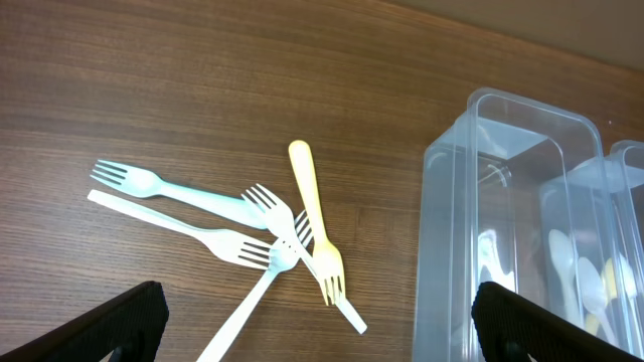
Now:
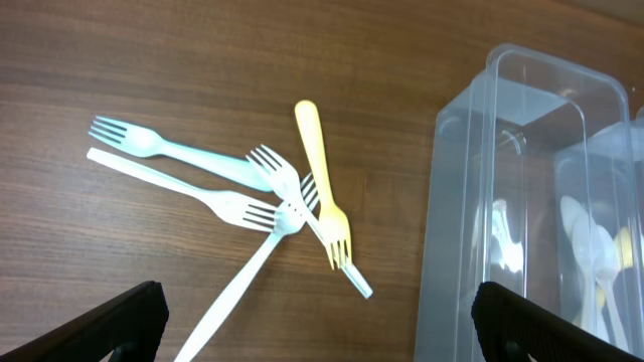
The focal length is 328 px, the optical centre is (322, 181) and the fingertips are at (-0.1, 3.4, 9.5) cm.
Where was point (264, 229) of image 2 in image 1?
[259, 267]
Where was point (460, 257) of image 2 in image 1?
[450, 290]
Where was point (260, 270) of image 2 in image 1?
[256, 307]
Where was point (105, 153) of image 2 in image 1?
[105, 194]
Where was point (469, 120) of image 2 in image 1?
[454, 156]
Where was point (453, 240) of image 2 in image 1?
[444, 273]
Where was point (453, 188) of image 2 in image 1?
[442, 222]
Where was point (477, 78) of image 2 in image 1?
[459, 119]
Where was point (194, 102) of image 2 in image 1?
[192, 143]
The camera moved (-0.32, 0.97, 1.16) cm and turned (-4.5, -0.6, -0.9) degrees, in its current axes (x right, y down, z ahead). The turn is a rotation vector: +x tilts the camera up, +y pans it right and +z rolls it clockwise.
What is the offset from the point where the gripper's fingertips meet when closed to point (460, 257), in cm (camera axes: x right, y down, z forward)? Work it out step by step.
In image 1: (450, 290)
Lens distortion: small, but there's too little parallax to triangulate reliably
Depth by eye ≈ 25.0 cm
Right of the camera = (x - centre x) · depth / focal length = (460 - 322) · 25.0 / 328 = 10.5 cm
Down from the camera = (y - centre y) · depth / focal length = (257 - 181) · 25.0 / 328 = 5.8 cm
Offset = (right, down, depth) - fingertips = (10.5, 5.8, 25.0) - (-0.1, 3.4, 9.5) = (10.6, 2.4, 15.5) cm
Between the fingers? no
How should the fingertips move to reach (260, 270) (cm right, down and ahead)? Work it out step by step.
In image 1: (256, 307)
Lens distortion: small
Without the rotation = (256, 307) rotated by (4.5, 0.6, 0.9) degrees = (260, 277)
Disparity in y = 277 - 270 = 7 px, too small to triangulate
Depth by eye ≈ 27.8 cm
Right of the camera = (x - centre x) · depth / focal length = (260 - 322) · 27.8 / 328 = -5.3 cm
Down from the camera = (y - centre y) · depth / focal length = (270 - 181) · 27.8 / 328 = 7.5 cm
Offset = (right, down, depth) - fingertips = (-5.3, 7.5, 27.8) - (-0.1, 3.4, 9.5) = (-5.2, 4.1, 18.3) cm
Between the fingers? no
